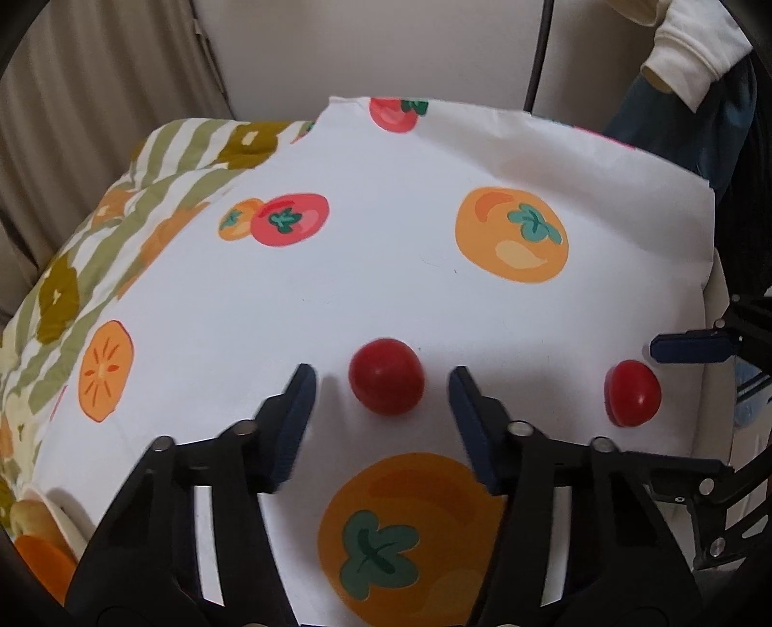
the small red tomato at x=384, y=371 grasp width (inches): 1.2
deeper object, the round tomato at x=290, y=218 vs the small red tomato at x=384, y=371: round tomato
